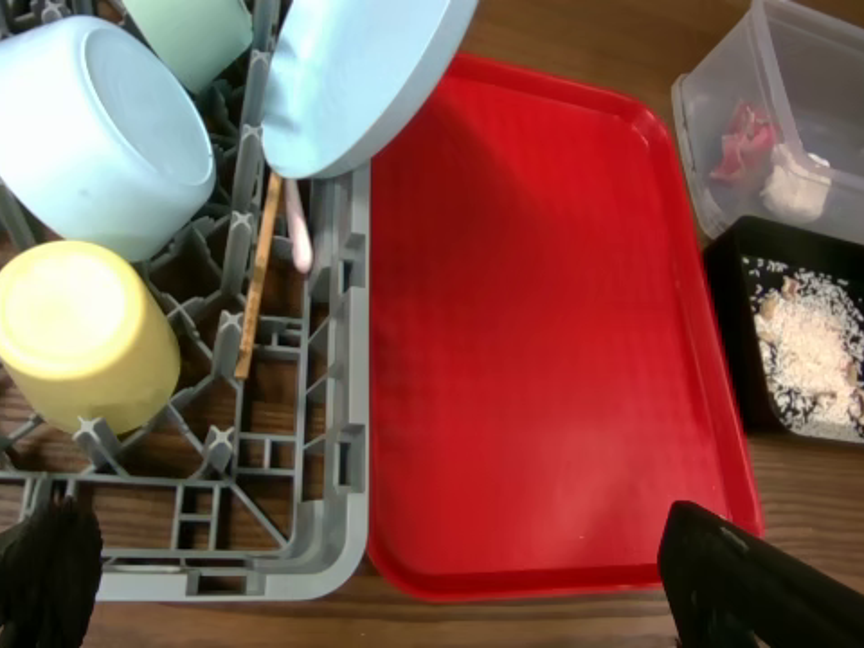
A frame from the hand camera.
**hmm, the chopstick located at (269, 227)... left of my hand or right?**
left

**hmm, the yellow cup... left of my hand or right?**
left

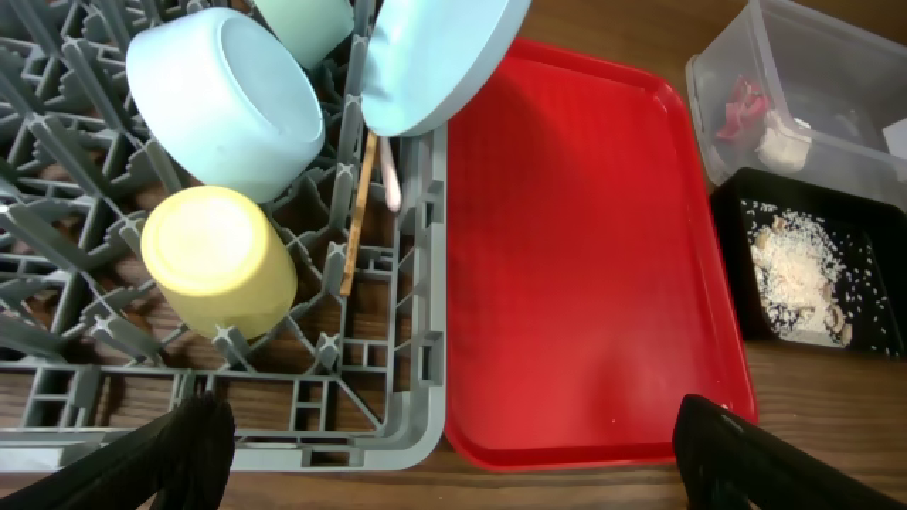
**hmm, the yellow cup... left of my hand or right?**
left

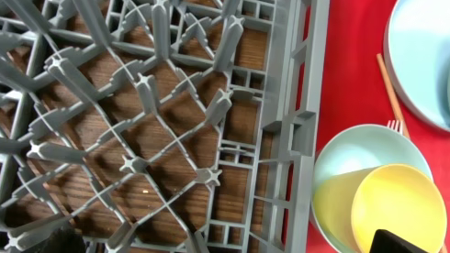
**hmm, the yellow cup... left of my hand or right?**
right

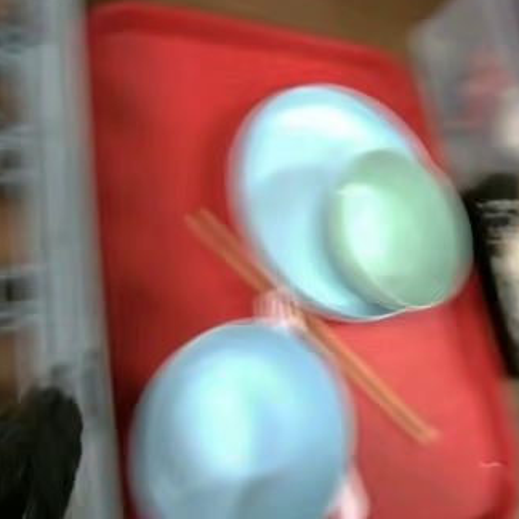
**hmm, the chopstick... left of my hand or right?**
left

